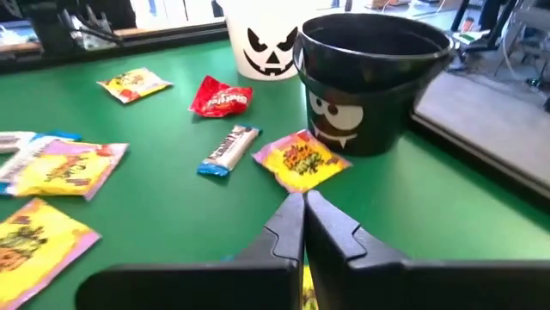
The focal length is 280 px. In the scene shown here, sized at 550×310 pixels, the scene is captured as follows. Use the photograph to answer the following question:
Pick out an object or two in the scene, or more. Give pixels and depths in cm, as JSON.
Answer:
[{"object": "white bucket", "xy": [262, 39], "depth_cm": 40.0}]

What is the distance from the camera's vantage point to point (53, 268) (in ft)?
0.648

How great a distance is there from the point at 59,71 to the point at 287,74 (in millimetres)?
381

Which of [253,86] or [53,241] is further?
[253,86]

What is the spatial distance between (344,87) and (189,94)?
9.89 inches

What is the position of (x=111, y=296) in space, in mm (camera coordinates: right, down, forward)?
(-22, 18, 36)

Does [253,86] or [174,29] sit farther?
[174,29]

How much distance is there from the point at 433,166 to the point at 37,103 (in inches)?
20.15

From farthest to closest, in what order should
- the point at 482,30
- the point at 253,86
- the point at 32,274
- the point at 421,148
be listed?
the point at 482,30 > the point at 253,86 > the point at 421,148 > the point at 32,274

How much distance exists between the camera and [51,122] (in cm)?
34.7

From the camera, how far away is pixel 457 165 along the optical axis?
0.981 feet

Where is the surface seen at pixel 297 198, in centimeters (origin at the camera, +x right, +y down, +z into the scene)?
(0.6, 1.5, 9.7)

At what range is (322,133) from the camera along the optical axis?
0.307 m

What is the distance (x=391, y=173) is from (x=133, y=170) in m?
0.263

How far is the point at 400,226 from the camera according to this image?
0.237 meters

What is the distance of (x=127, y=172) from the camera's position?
280 millimetres

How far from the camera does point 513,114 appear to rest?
207.2 centimetres

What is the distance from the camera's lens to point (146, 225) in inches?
9.12
